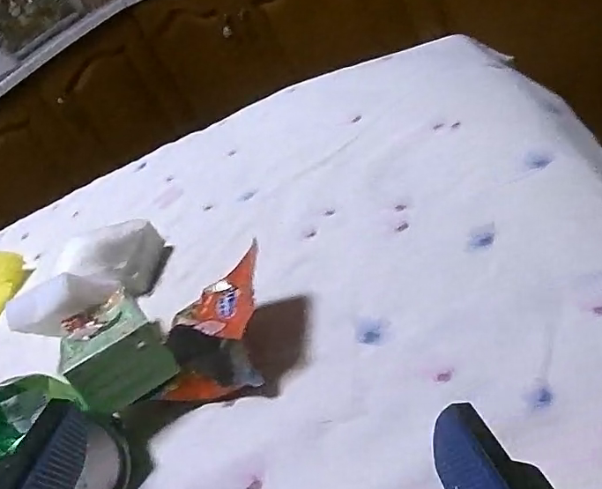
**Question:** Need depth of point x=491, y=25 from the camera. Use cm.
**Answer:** 78.2 centimeters.

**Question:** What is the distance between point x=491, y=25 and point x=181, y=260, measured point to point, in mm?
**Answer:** 674 millimeters.

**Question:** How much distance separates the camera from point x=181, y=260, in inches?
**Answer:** 14.5 inches.

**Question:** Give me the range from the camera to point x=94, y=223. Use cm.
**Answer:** 47.9 centimeters.

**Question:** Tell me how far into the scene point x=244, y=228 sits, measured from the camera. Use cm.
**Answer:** 36.1 centimeters.

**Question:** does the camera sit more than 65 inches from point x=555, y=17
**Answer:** No.

